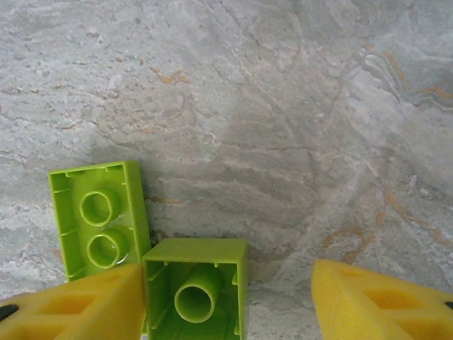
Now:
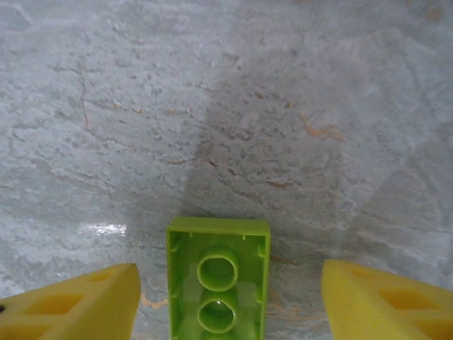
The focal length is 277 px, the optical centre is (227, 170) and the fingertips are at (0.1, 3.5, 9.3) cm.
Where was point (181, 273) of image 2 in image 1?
[75, 218]
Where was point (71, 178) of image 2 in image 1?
out of view
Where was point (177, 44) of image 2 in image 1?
[54, 34]
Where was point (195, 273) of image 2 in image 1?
[78, 212]
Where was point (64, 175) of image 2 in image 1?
out of view
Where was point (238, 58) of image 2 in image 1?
[98, 34]
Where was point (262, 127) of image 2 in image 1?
[125, 84]
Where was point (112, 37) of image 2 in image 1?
[9, 39]
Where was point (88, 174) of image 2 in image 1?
[6, 150]
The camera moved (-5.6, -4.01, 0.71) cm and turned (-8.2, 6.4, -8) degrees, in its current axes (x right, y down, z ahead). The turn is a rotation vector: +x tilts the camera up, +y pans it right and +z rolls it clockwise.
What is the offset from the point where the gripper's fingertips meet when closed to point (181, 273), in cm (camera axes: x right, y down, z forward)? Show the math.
In image 1: (75, 218)
Lens distortion: small
Corrected for the turn = (75, 218) rotated by (8.2, -6.4, 8) degrees = (31, 155)
Shift in x = 31 - 181 = -150 px
Pixels from centre = 31 - 227 = -196 px
Depth = (focal length * move right - pixels from centre * move ahead) / shift = (277 * (-5.6) - (-196) * 0.71) / (-150) = (-1551.2 - (-139.16)) / (-150) = -1412.04 / (-150) = 9.4 cm
Right of the camera = (x - centre x) * depth / focal length = (181 - 227) * 9.4 / 277 = -1.6 cm
Down from the camera = (y - centre y) * depth / focal length = (273 - 170) * 9.4 / 277 = 3.5 cm
From the fingertips = (right, down, depth) - fingertips = (-1.6, 3.5, 9.4) - (0.1, 3.5, 9.3) = (-1.7, 0.0, 0.1) cm
Between the fingers? yes
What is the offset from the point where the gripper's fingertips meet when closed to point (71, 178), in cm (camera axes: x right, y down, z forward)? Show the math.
In image 1: out of view, so can't triangulate
Depth by eye: about 9.8 cm
Right of the camera = (x - centre x) * depth / focal length = (71 - 227) * 9.8 / 277 = -5.5 cm
Down from the camera = (y - centre y) * depth / focal length = (178 - 170) * 9.8 / 277 = 0.3 cm
From the fingertips = (right, down, depth) - fingertips = (-5.5, 0.3, 9.8) - (0.1, 3.5, 9.3) = (-5.6, -3.2, 0.5) cm
Between the fingers? no
